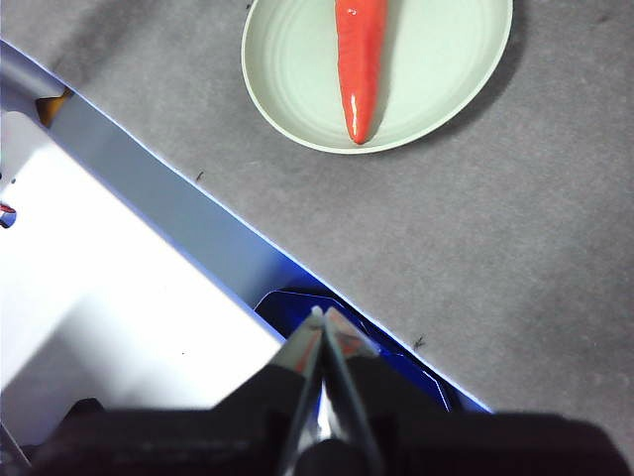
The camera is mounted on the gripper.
What's the distance from my viewpoint to pixel (x=16, y=137)? No need to be exact. Write numbers in words. Answer: forty-six centimetres
Estimate the true distance between pixel (x=16, y=137) and pixel (x=228, y=161). No need to be exact. Write numbers in words. Answer: twenty-six centimetres
How far is it from pixel (x=391, y=258) over to pixel (x=605, y=249)? No need to be exact. Write numbers in words. Answer: thirteen centimetres
Find the depth of pixel (x=228, y=161). No need to be exact. Write numbers in words. Answer: thirty-six centimetres
Which sits closer to the camera, pixel (x=605, y=249) or pixel (x=256, y=197), in this frame? Answer: pixel (x=605, y=249)
What depth does the camera see pixel (x=391, y=258) at? No need to be exact. Write numbers in words. Answer: thirty centimetres
